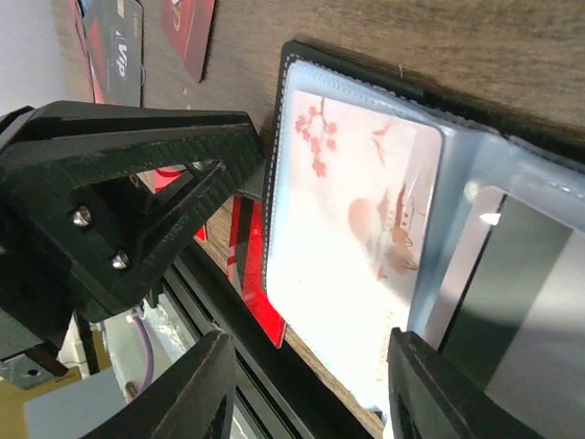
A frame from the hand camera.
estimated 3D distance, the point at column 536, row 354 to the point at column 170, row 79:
218 millimeters
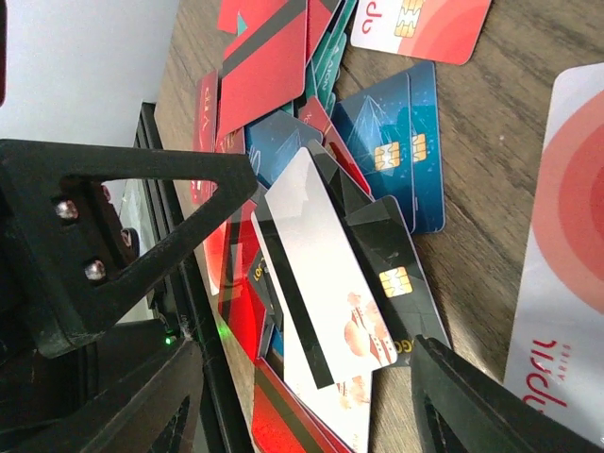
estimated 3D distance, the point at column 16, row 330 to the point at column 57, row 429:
75 millimeters
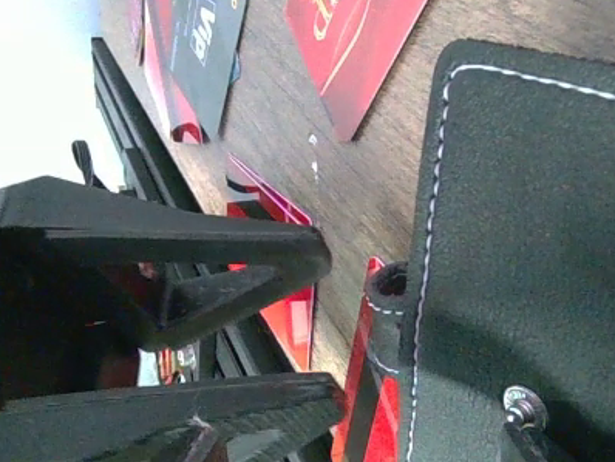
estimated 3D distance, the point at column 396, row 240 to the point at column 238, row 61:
120 millimeters
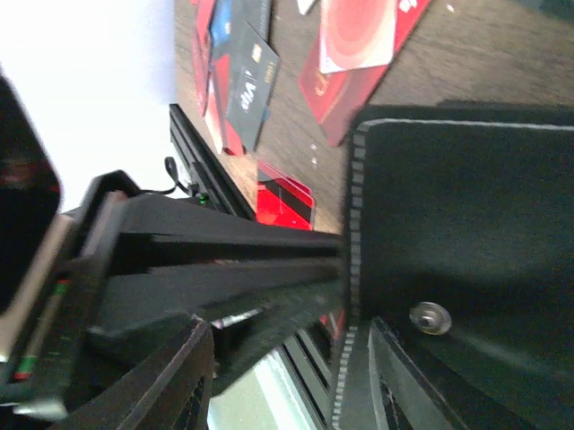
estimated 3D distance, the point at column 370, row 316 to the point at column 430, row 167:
43 millimeters
